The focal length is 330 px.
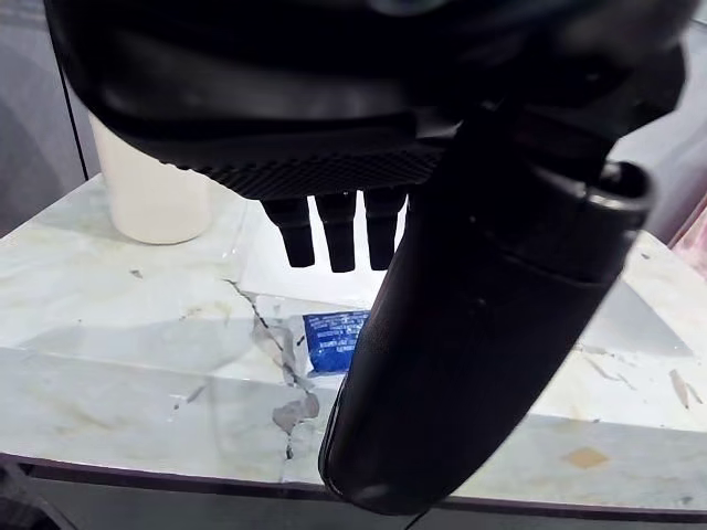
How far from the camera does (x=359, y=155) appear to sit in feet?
0.22

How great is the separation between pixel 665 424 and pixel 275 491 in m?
0.34

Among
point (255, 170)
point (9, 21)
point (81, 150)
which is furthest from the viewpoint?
point (81, 150)

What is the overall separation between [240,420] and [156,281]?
144 mm

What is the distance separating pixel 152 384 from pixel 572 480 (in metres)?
0.34

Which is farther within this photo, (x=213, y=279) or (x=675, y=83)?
(x=213, y=279)

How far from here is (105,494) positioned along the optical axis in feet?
1.00

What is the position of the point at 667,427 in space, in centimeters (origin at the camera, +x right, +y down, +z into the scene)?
(24.5, 12.3, 27.0)

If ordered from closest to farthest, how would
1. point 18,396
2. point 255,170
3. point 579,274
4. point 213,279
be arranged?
1. point 579,274
2. point 255,170
3. point 18,396
4. point 213,279

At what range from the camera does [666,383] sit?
0.31 m

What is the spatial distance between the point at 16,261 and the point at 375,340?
1.147ft

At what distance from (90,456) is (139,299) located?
13.1 centimetres

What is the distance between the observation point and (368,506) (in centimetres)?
8.9

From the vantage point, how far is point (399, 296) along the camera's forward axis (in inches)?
2.54

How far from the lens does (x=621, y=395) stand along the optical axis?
0.29 metres

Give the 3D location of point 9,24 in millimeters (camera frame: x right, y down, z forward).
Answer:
(-535, -377, 481)

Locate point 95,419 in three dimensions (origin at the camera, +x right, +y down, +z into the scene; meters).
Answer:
(-0.188, 0.099, 0.233)

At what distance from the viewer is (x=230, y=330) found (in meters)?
0.26

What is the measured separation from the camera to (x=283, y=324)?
10.99 inches

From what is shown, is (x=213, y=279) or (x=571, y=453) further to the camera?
(x=213, y=279)

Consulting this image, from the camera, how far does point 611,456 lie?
0.26m

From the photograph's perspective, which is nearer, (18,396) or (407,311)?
(407,311)

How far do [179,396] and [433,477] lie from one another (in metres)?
0.20
